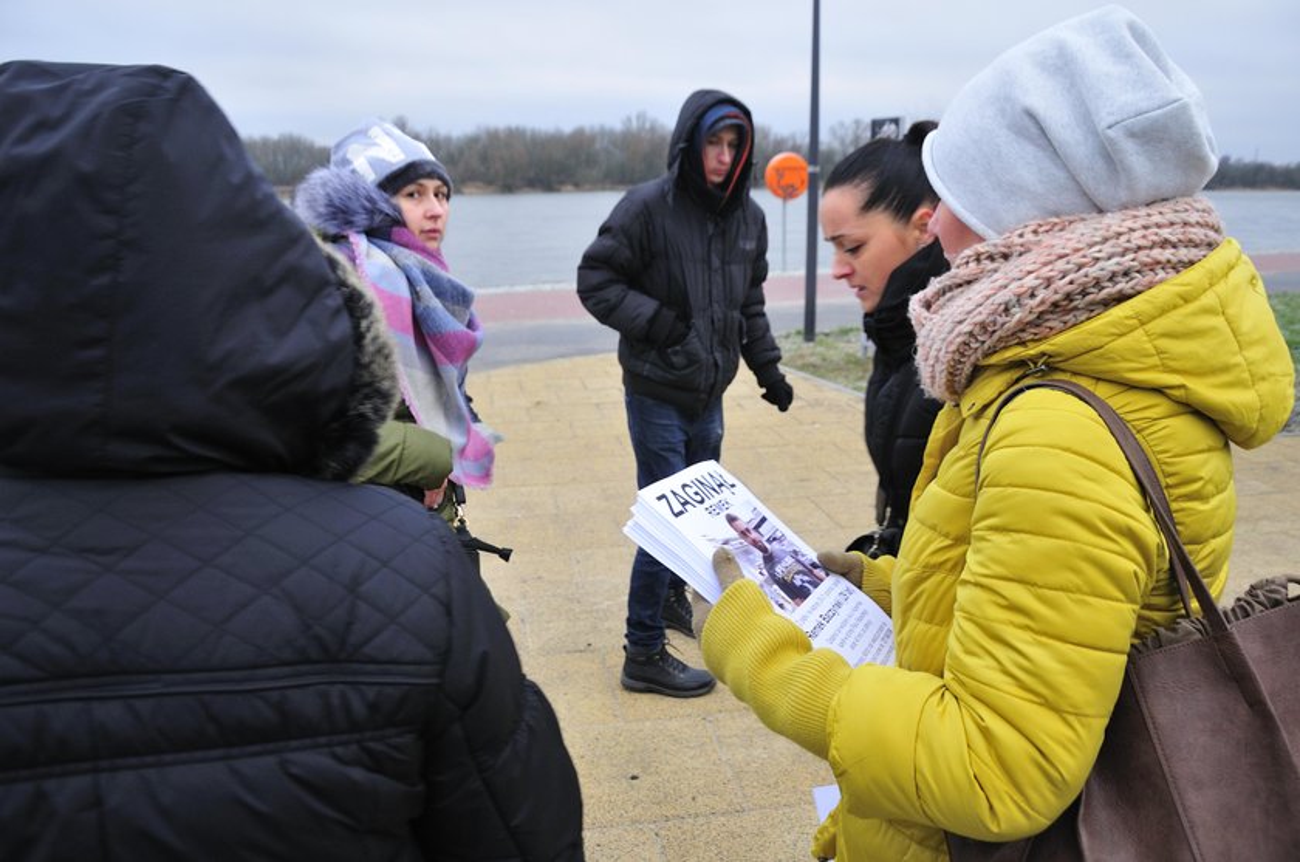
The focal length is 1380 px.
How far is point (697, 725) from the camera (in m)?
3.368
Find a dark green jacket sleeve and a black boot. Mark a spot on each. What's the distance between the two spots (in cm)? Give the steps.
Dark green jacket sleeve: at (407, 457), depth ≈ 267.2 cm
Black boot: at (664, 675), depth ≈ 351.8 cm
Gap across the image ≈ 76.5 cm
Depth gap = 351.8 - 267.2 = 84.6 cm
Distance = √(gap across the image² + depth gap²) = √(76.5² + 84.6²) = 114.1 cm
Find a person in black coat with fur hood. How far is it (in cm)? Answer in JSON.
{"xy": [684, 336], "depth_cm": 349.5}
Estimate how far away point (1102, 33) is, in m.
1.749
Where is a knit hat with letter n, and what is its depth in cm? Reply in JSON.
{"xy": [387, 157], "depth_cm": 305.6}
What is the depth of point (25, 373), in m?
1.494
